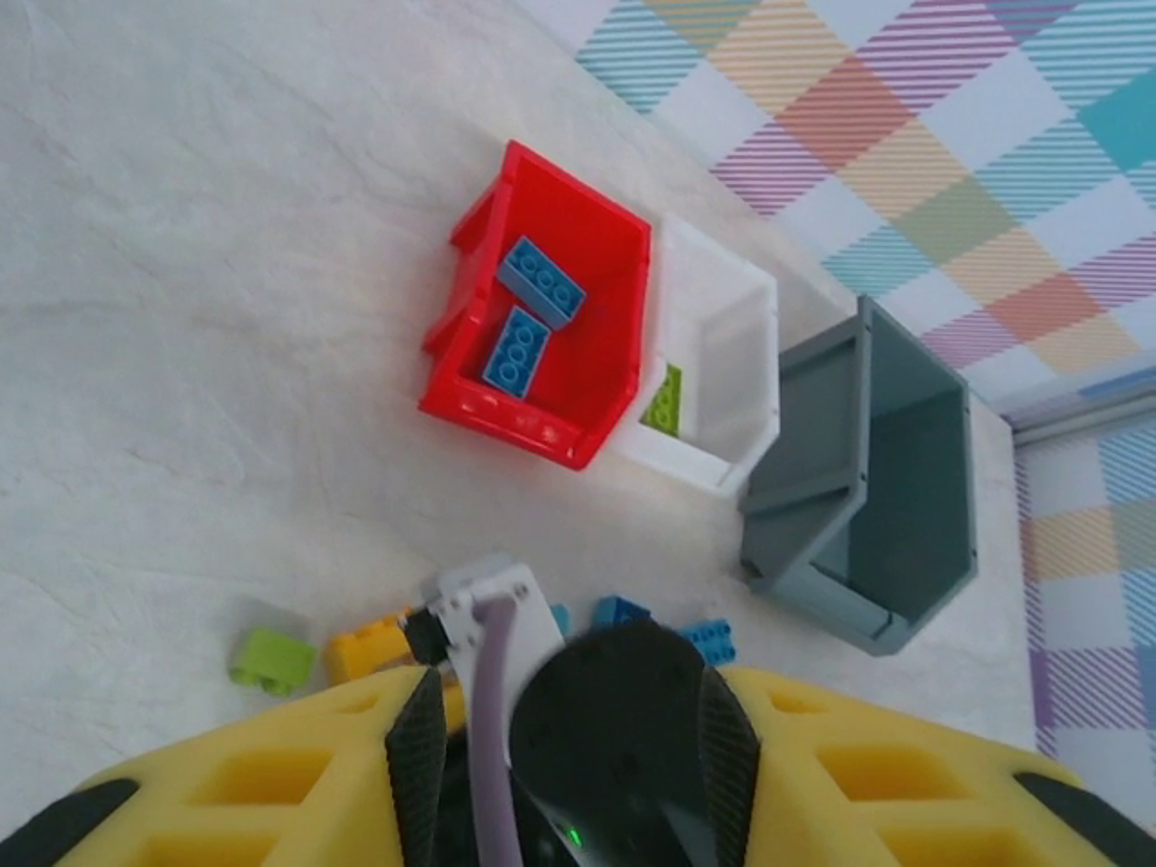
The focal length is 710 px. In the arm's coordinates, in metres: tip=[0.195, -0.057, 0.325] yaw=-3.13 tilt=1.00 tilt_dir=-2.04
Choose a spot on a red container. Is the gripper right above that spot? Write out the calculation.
Red container: at (584, 387)
Where the gripper would land: (184, 719)
Gap right in the image: about 0.209 m
Gap up in the image: about 0.216 m
Image right, in the arm's axes = (cos(yaw), sin(yaw)) = (cos(-3.13), sin(-3.13)) = (-1.000, -0.012)
Image up, in the arm's axes = (-sin(yaw), cos(yaw)) = (0.012, -1.000)
Move = gap right * image right + gap up * image up = 0.209 * (-1.000, -0.012) + 0.216 * (0.012, -1.000) = (-0.206, -0.219) m
Target = tip + move = (0.195, -0.057) + (-0.206, -0.219) = (-0.011, -0.276) m
Distance to move = sqrt((-0.206)^2 + (-0.219)^2) = 0.301 m
Lined up (within 0.02 m)? 0.301 >= 0.02, so no
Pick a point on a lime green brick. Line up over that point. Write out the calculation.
Lime green brick: at (271, 660)
Where the gripper would land: (184, 719)
Gap right in the image: about 0.028 m
Gap up in the image: about 0.027 m
Image right, in the arm's axes = (cos(yaw), sin(yaw)) = (cos(-3.13), sin(-3.13)) = (-1.000, -0.012)
Image up, in the arm's axes = (-sin(yaw), cos(yaw)) = (0.012, -1.000)
Move = gap right * image right + gap up * image up = 0.028 * (-1.000, -0.012) + 0.027 * (0.012, -1.000) = (-0.028, -0.027) m
Target = tip + move = (0.195, -0.057) + (-0.028, -0.027) = (0.167, -0.084) m
Distance to move = sqrt((-0.028)^2 + (-0.027)^2) = 0.039 m
Already lined up (within 0.02 m)? 0.039 >= 0.02, so no
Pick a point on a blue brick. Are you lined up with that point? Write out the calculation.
Blue brick: at (544, 288)
Where the gripper would land: (184, 719)
Gap right in the image: about 0.176 m
Gap up in the image: about 0.285 m
Image right, in the arm's axes = (cos(yaw), sin(yaw)) = (cos(-3.13), sin(-3.13)) = (-1.000, -0.012)
Image up, in the arm's axes = (-sin(yaw), cos(yaw)) = (0.012, -1.000)
Move = gap right * image right + gap up * image up = 0.176 * (-1.000, -0.012) + 0.285 * (0.012, -1.000) = (-0.173, -0.287) m
Target = tip + move = (0.195, -0.057) + (-0.173, -0.287) = (0.022, -0.344) m
Distance to move = sqrt((-0.173)^2 + (-0.287)^2) = 0.335 m
Lined up (within 0.02 m)? 0.335 >= 0.02, so no
